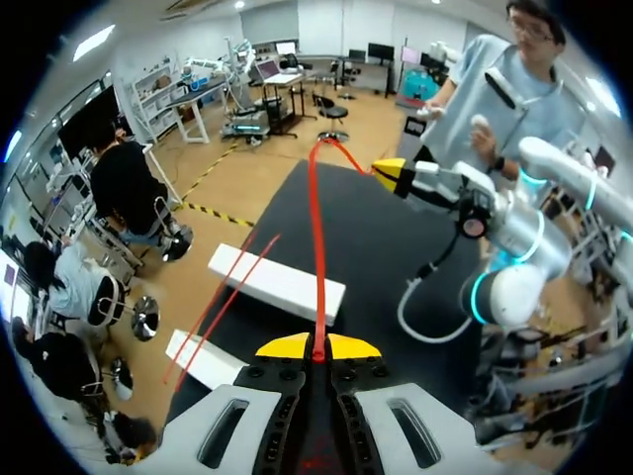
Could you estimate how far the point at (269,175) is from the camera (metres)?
Estimated at 1.90m.

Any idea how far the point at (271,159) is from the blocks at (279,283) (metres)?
1.99m

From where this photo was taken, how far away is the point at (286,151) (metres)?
The point at (286,151) sits about 2.12m away.

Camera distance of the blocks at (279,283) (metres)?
0.37m, roughly.

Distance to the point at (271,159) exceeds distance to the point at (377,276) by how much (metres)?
Close to 1.55m.

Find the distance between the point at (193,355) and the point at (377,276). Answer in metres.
0.44m

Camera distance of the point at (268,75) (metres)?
Looks like 1.64m.

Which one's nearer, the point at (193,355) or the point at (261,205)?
Looks like the point at (193,355).

